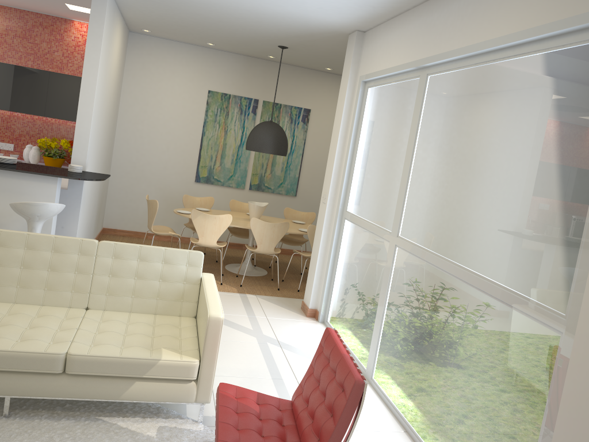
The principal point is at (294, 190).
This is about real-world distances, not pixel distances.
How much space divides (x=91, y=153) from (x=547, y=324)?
5038 mm

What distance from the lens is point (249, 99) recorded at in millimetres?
8367

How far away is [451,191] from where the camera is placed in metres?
3.50

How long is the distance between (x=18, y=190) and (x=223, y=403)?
3.31 meters

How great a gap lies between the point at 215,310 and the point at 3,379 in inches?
49.4

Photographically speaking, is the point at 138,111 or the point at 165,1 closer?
the point at 165,1

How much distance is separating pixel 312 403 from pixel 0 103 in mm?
6651

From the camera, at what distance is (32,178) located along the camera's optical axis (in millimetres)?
4917

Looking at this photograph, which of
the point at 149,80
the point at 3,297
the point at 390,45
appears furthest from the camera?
the point at 149,80

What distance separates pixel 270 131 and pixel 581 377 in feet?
17.3

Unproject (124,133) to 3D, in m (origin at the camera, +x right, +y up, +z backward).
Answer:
(-2.67, 0.91, -8.00)

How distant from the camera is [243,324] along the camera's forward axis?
203 inches

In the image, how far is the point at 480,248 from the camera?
3093 millimetres

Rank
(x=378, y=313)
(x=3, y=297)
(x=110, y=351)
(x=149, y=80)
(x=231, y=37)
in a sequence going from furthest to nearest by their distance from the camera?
(x=149, y=80)
(x=231, y=37)
(x=378, y=313)
(x=3, y=297)
(x=110, y=351)

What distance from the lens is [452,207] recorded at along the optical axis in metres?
3.46

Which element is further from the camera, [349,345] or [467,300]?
[349,345]

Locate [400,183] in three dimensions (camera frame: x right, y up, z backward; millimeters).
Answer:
(885, 59, -4244)

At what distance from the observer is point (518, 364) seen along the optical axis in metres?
2.64

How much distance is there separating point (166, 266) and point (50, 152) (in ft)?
14.8

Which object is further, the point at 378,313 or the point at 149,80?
the point at 149,80

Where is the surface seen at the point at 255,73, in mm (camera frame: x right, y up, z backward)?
(-637, 1928, -8359)

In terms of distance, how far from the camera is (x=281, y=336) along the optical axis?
500 centimetres

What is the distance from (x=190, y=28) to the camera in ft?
22.6
